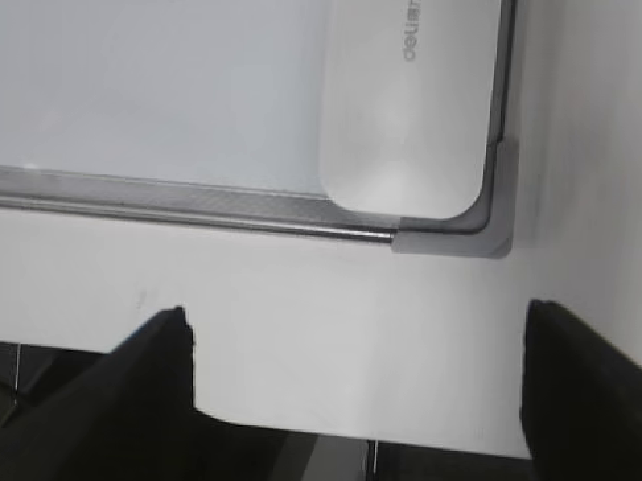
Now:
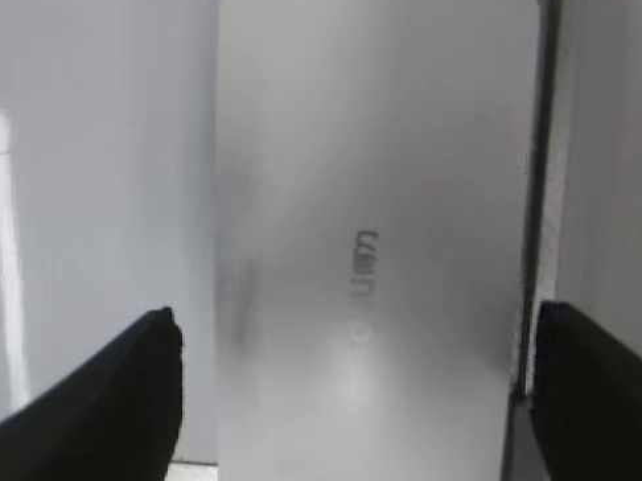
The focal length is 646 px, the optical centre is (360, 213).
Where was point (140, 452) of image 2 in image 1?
on the gripper
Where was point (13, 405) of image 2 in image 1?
[171, 163]
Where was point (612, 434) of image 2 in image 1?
on the gripper
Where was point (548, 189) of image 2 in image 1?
[521, 21]
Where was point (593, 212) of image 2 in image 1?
[549, 41]
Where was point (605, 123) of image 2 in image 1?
out of view
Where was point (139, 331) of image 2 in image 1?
on the gripper
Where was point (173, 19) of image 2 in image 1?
out of view
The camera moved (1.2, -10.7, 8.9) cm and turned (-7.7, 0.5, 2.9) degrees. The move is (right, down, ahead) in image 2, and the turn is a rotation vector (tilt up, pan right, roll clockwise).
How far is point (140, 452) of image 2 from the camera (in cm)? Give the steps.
Same point in image 1: it moves with the camera, so can't triangulate
Depth by eye ≈ 9.9 cm
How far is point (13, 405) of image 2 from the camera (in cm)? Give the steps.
Same point in image 1: (171, 163)
Lens distortion: small
With the camera's turn undone = (171, 163) rotated by (7.7, -0.5, -2.9) degrees = (157, 84)
Disparity in y = 84 - 405 = -321 px
Pixels from centre = 84 - 213 = -129 px
Depth = (focal length * move down - pixels from centre * move ahead) / disparity = (646 * (-10.7) - (-129) * 8.9) / (-321) = (-6912.2 - (-1148.1)) / (-321) = -5764.1 / (-321) = 18.0 cm
